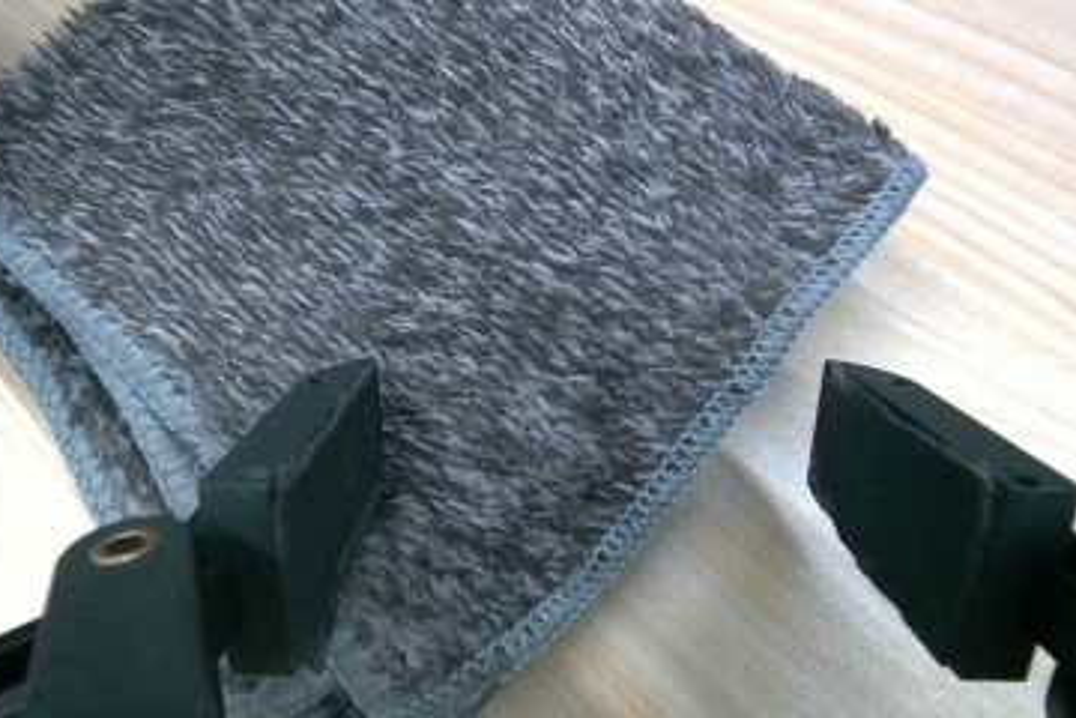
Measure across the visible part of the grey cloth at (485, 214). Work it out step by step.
Real span ≈ 12.3 cm
Edges: (84, 493), (732, 43)
Span in pixels = √((732 - 84)² + (493 - 43)²) = 789 px
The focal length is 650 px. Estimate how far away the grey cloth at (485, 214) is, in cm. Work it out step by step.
Distance from the camera = focal length × real span / span in pixels = 650 × 12.3 / 789 = 10.1 cm
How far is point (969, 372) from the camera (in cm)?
12.5
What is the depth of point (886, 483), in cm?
7.4
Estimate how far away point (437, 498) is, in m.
0.08
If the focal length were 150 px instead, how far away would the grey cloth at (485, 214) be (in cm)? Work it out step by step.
Distance from the camera = focal length × real span / span in pixels = 150 × 12.3 / 789 = 2.3 cm
